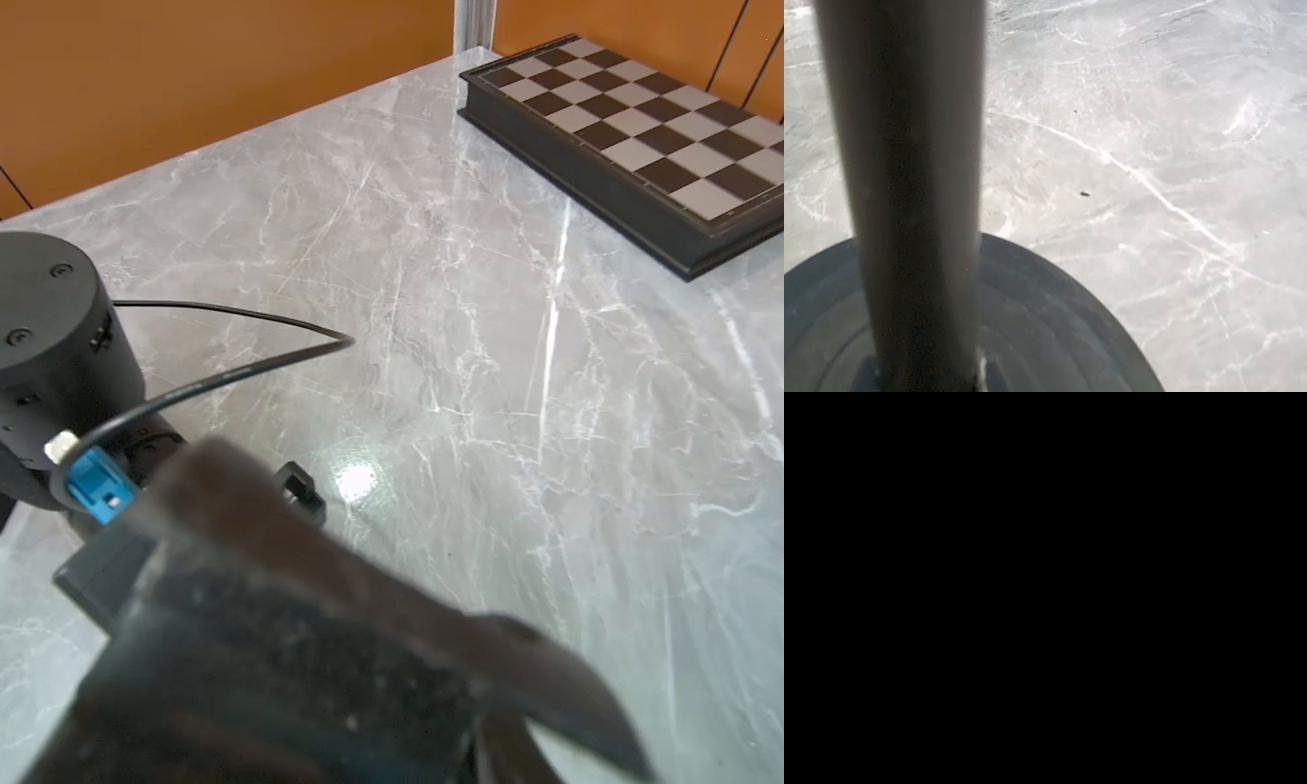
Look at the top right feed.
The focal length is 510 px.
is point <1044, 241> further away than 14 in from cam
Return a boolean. false
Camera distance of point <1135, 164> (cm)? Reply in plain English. Point <1135, 164> appears at a camera distance of 20.7 cm.
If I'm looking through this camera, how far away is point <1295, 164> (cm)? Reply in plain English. From the viewpoint of this photo, point <1295, 164> is 22.4 cm away.
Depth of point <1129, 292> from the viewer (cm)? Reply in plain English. The distance between the lens and point <1129, 292> is 16.8 cm.
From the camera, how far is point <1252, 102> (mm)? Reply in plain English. In this image, the depth of point <1252, 102> is roughly 248 mm.
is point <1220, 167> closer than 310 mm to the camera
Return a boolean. true
